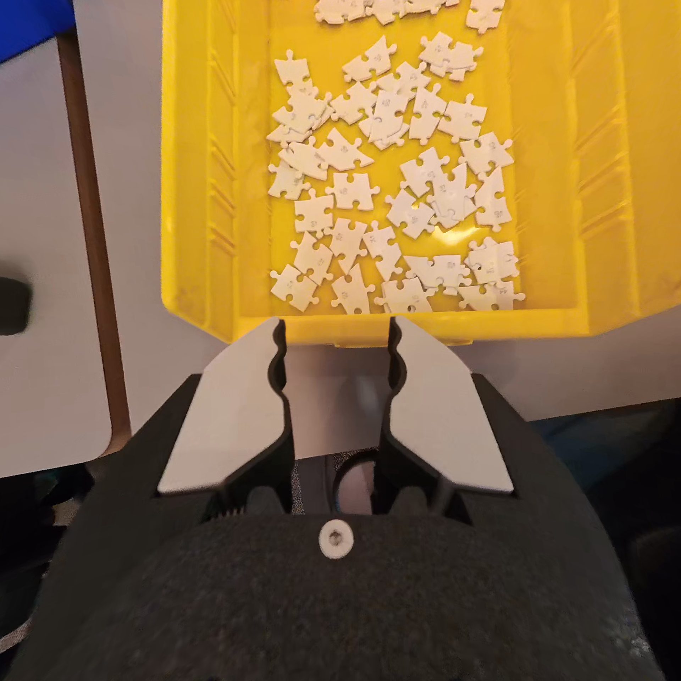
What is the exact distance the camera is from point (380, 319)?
6.40 inches

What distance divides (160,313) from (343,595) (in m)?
0.240

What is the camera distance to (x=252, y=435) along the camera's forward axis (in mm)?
71

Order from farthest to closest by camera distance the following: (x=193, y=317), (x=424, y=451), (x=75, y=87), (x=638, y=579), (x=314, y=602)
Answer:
(x=75, y=87), (x=638, y=579), (x=193, y=317), (x=424, y=451), (x=314, y=602)

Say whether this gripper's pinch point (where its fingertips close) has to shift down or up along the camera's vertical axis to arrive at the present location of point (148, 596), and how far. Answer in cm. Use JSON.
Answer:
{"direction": "down", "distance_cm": 4.8}

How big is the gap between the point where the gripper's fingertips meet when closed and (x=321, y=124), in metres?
0.173

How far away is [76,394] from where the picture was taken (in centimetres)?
24.1

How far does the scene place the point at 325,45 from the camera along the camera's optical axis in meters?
0.223

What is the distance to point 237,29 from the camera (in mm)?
178

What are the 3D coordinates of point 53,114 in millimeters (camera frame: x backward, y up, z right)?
(-258, 204, -259)

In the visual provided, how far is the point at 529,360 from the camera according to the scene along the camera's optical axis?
204 mm

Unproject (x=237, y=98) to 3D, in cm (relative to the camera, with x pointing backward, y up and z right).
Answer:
(-17.7, 15.0, -6.4)

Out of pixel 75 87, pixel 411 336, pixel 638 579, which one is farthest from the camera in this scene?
pixel 75 87

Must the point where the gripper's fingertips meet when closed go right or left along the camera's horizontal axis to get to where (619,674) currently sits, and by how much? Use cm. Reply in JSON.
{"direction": "right", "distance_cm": 3.8}

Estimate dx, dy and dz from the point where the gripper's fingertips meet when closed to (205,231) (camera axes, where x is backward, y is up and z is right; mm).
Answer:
(0, 45, -66)

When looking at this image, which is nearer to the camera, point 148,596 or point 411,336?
point 148,596

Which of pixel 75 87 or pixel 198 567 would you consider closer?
pixel 198 567

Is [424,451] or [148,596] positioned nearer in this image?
[148,596]

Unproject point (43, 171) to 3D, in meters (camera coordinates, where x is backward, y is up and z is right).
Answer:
(-0.255, 0.151, -0.265)

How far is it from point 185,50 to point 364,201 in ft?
0.406

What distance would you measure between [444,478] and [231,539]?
0.143 ft

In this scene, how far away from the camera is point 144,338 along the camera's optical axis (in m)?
0.226

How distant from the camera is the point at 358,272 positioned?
0.690 feet

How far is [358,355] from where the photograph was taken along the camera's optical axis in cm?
21.3

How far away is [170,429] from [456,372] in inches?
3.28

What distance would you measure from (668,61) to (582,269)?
84 millimetres

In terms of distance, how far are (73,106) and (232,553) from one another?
394 millimetres
